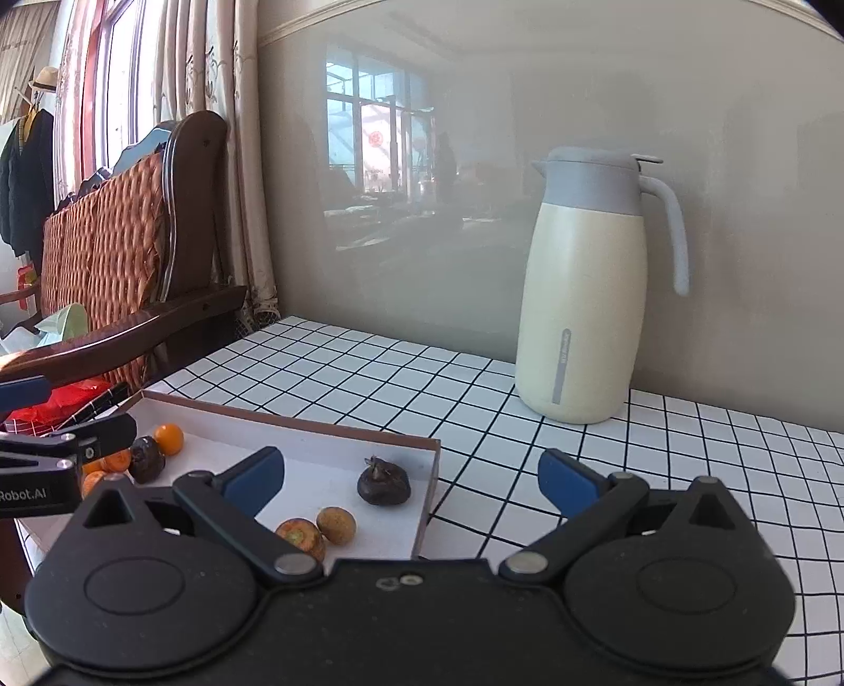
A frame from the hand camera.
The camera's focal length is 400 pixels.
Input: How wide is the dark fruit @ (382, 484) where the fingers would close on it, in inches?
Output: Approximately 1.6 inches
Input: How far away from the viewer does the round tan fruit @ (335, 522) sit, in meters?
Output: Approximately 0.253 meters
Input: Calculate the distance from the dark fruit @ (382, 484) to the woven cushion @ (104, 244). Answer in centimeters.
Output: Approximately 90.1 centimeters
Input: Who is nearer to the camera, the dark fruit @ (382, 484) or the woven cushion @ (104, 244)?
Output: The dark fruit
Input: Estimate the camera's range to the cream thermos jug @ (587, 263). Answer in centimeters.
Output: Approximately 32.3 centimeters
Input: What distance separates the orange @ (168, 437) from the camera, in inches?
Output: Approximately 12.9 inches
